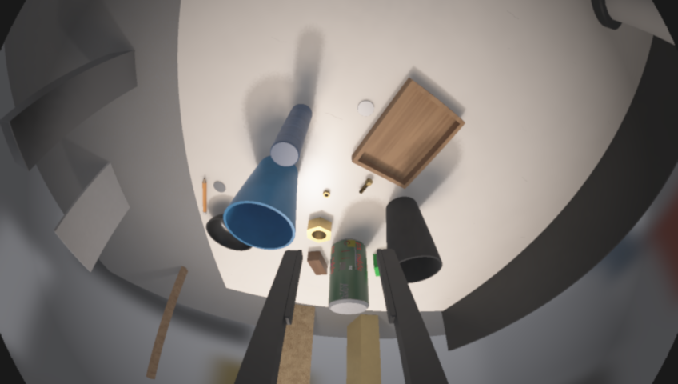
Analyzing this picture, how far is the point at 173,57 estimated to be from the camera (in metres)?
0.80

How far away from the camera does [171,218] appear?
1.64m

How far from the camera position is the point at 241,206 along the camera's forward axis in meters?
0.26

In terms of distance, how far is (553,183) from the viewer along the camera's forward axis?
0.30 m

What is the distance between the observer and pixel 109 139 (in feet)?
3.55

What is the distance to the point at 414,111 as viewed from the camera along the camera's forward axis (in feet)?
0.79

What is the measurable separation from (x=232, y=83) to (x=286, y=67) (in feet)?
0.22

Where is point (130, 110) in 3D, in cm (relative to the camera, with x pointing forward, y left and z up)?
(95.9, 133.1, 52.4)

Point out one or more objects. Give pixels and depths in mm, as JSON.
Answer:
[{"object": "cylinder", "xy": [292, 136], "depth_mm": 184}, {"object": "nut", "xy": [326, 195], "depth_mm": 331}, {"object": "cup", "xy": [261, 219], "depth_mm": 282}, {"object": "bolt", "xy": [367, 183], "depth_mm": 306}, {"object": "tray", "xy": [407, 135], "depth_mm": 262}, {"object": "coin", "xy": [219, 186], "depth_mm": 325}]

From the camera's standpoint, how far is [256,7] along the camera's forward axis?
0.17 meters

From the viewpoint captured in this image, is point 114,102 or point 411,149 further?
point 114,102

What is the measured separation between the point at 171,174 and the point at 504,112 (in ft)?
5.81

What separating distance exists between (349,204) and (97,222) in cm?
217.4

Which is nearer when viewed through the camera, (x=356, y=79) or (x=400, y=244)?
(x=356, y=79)

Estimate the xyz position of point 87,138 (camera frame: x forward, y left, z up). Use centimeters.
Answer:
(104.6, 214.3, 45.3)

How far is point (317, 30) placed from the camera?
187 millimetres

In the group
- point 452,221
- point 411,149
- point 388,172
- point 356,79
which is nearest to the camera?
point 356,79

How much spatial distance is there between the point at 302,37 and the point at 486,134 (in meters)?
0.26
